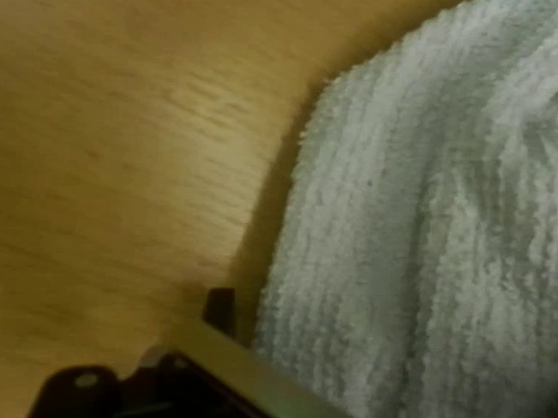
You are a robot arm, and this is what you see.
**Going by depth from the camera, is point (256,258) the nearer one relative to point (57,46)?
a) No
b) Yes**
a)

**So how far is point (203,277) from point (273,280) (millimeters)?**
21 millimeters

**the depth at point (212,380)?
a) 103 millimeters
b) 156 millimeters
c) 237 millimeters**
a)

**I'd like the distance from the camera to point (203,277).
a) 162 millimeters
b) 108 millimeters
c) 244 millimeters
d) 71 millimeters**
a)

**Let me know whether point (124,4) is farther from the camera than 200 millimeters.
a) Yes
b) No**
b)

